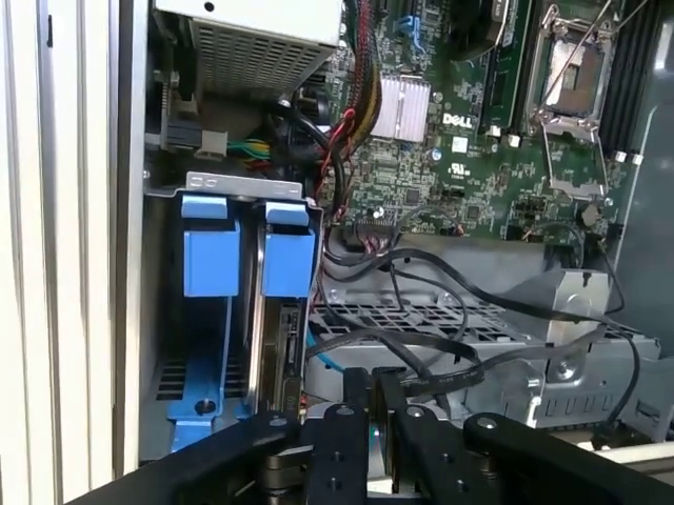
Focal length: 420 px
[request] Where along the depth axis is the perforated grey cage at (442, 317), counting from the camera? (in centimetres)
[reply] 32.2
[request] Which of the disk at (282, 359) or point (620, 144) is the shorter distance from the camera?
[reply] disk at (282, 359)
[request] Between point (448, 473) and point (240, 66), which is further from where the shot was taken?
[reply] point (240, 66)
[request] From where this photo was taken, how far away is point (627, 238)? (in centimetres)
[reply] 40.0
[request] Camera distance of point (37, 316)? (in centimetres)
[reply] 27.8
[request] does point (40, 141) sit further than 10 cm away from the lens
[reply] yes
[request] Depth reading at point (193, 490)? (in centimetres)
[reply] 7.9
